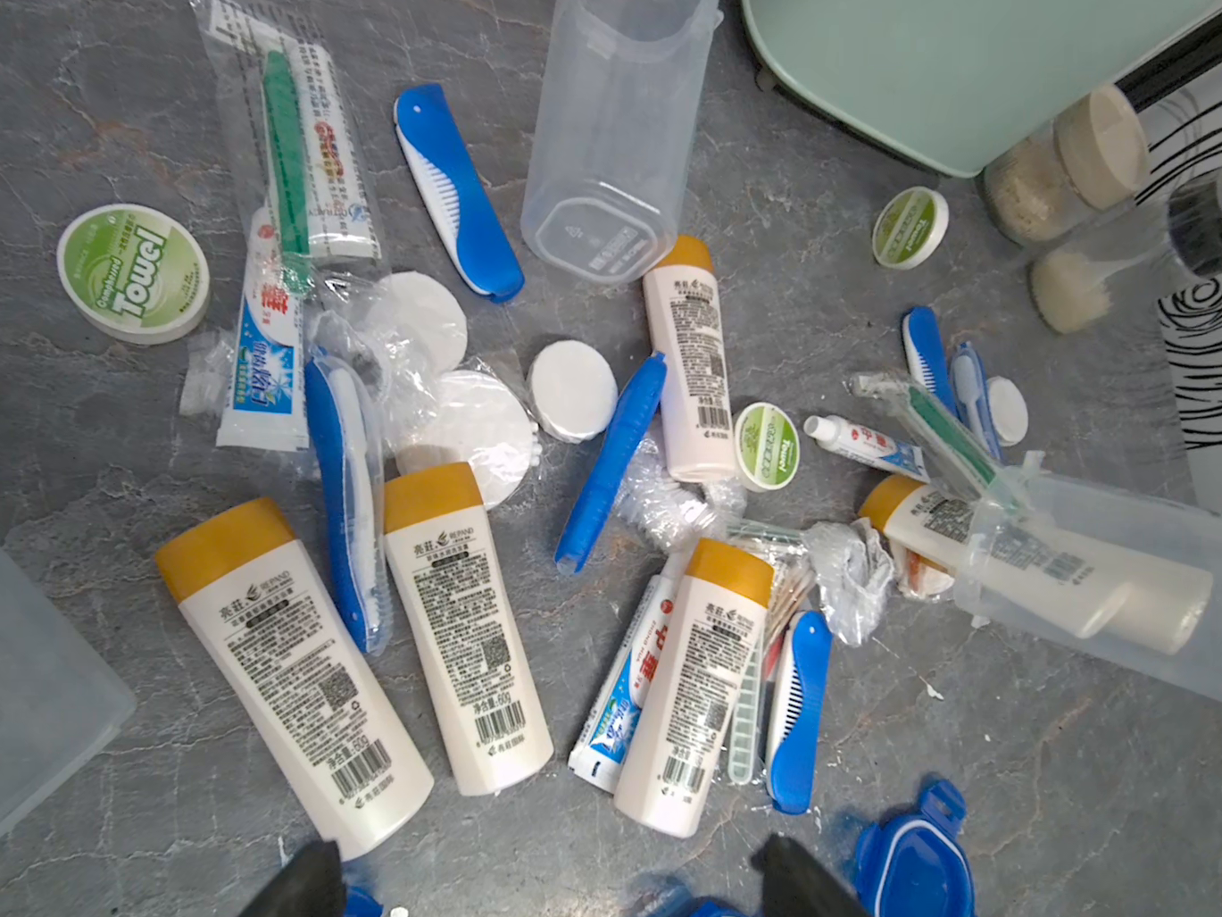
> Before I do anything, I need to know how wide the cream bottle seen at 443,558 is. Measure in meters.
Just about 0.038 m.
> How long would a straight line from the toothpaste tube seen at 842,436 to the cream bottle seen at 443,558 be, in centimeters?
roughly 24.8 cm
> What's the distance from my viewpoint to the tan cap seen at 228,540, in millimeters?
Roughly 201 mm from the viewpoint.
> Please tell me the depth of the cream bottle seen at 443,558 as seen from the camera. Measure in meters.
Approximately 0.229 m.
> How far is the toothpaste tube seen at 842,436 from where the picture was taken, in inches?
Looks like 13.6 in.
